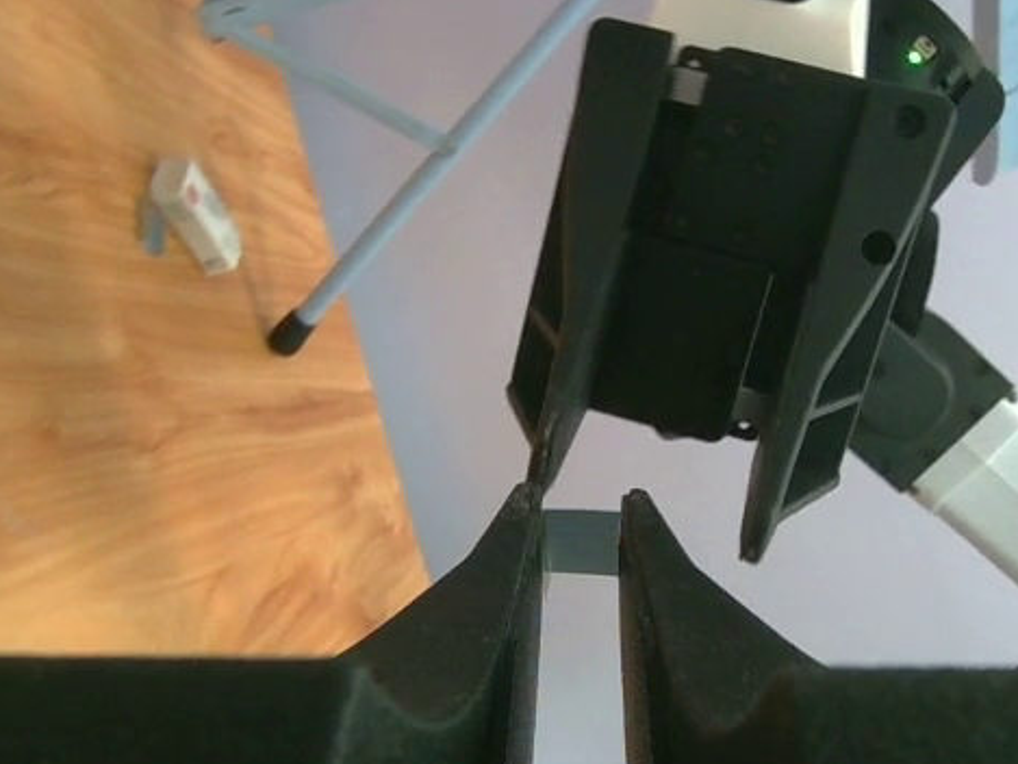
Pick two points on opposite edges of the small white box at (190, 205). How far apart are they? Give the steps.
Real span ≈ 6.1 cm
Opposite edges: (159, 165), (236, 263)
Span in the image = √((236 - 159)² + (263 - 165)²) = 125 px
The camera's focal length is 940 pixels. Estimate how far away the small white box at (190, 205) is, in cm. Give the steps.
Depth = focal length × real span / span in the image = 940 × 6.1 / 125 = 45.9 cm
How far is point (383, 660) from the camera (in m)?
0.079
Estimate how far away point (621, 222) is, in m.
0.216
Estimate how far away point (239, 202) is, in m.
0.568
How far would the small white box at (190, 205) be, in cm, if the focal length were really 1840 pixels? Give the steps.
Depth = focal length × real span / span in the image = 1840 × 6.1 / 125 = 89.8 cm
